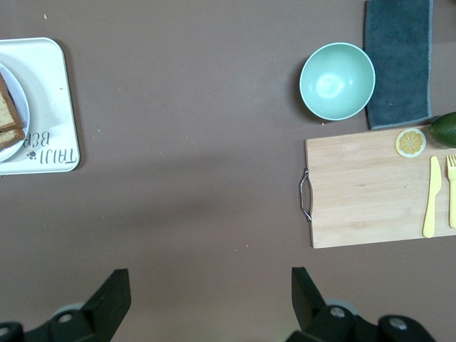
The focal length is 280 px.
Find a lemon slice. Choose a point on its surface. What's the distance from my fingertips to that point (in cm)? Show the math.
Where the fingertips would meet: pixel (211, 272), depth ~ 16.4 cm
Lemon slice: pixel (410, 140), depth ~ 54.0 cm
Forward = object depth - fingertip depth = 54.0 - 16.4 = 37.6 cm
Right of the fingertips ~ 36.9 cm
Down from the fingertips ~ -12.2 cm
Distance = sqrt(forward**2 + right**2 + down**2) = sqrt(37.6**2 + 36.9**2 + (-12.2)**2) = 54.1 cm
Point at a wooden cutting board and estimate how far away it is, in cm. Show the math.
Location: (369, 190)
Edges: (377, 131), (388, 241)
Size in the image = sqrt((388 - 377)**2 + (241 - 131)**2) = 111 px
Real size ~ 23.4 cm
Depth = focal length * real size / size in the image = 280 * 23.4 / 111 = 59.0 cm
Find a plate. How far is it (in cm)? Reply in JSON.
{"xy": [16, 92], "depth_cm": 55.0}
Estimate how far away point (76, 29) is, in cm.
53.4
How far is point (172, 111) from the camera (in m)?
0.56
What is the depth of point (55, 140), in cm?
57.4
